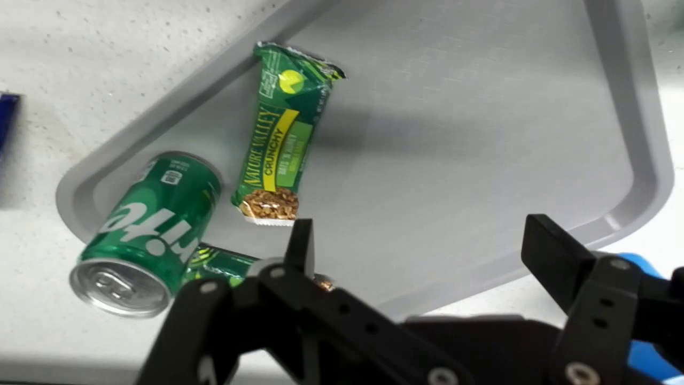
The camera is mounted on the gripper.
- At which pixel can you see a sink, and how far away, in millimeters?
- Not visible.
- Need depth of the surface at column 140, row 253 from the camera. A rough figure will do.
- Approximately 210 mm.
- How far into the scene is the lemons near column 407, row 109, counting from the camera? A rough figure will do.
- Lemons not visible.
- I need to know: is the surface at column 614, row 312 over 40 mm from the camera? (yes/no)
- Yes.
